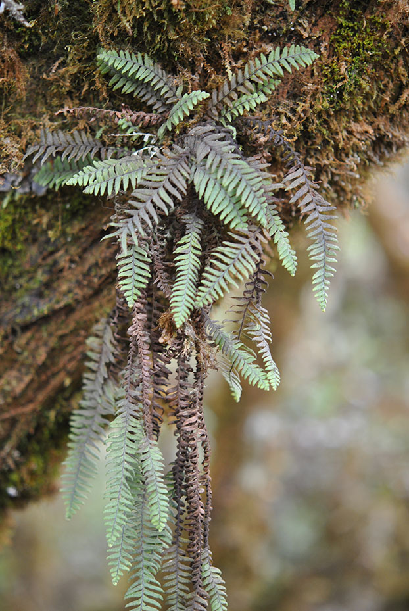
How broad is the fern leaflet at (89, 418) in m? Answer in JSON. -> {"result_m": 0.015}
